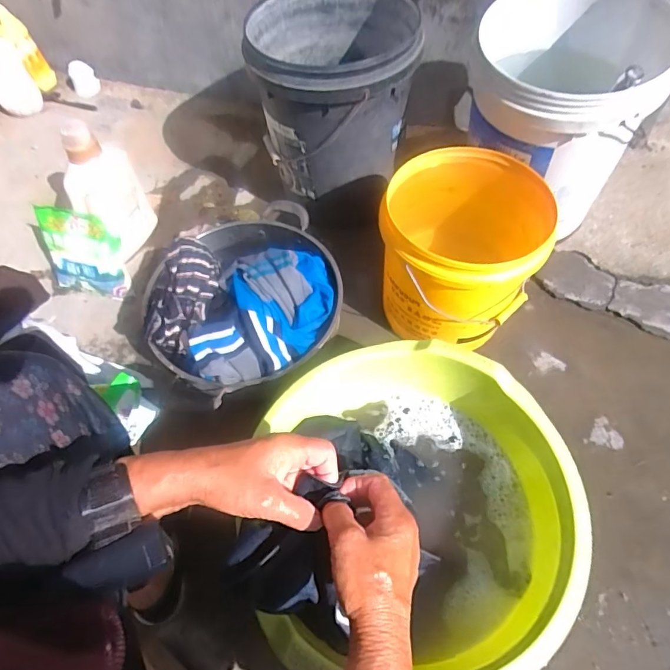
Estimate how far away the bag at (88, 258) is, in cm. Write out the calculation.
Opposite edges: (34, 205), (121, 299)
Physical span ≈ 24.7 cm
Span in the image = √((121 - 34)² + (299 - 205)²) = 128 px
Focal length ≈ 470 px
Depth = focal length × physical span / span in the image = 470 × 24.7 / 128 = 90.7 cm
